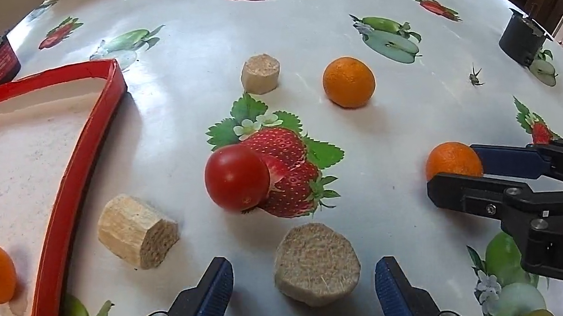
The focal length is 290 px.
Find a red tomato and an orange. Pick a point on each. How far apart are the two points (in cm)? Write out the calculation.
Red tomato: at (238, 179), depth: about 12.8 cm
Orange: at (347, 78), depth: about 17.2 cm
Gap in the image plane: about 8.7 cm
Depth gap = 17.2 - 12.8 = 4.4 cm
Distance = sqrt(gap in the image plane^2 + depth gap^2) = sqrt(8.7^2 + 4.4^2) = 9.7 cm
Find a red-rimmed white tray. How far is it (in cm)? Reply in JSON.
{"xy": [65, 105], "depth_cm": 17.0}
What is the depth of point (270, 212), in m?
0.147
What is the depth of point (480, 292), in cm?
13.3
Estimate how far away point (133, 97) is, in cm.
18.1
